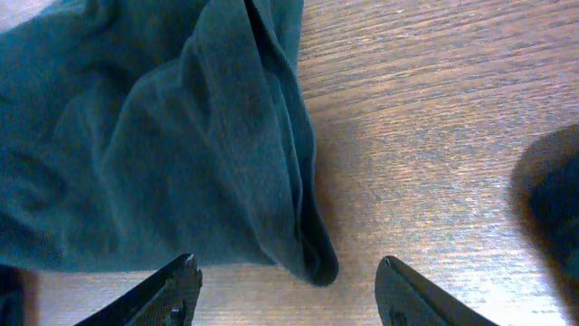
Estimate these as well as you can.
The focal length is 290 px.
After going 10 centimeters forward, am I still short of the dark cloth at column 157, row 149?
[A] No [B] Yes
[A]
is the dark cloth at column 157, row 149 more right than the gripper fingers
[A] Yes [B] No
[B]
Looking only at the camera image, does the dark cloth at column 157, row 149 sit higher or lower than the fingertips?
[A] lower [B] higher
[B]
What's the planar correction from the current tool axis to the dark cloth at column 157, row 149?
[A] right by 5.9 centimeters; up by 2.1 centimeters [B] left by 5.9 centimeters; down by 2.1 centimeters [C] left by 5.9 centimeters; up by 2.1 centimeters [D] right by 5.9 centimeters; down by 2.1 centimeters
[C]
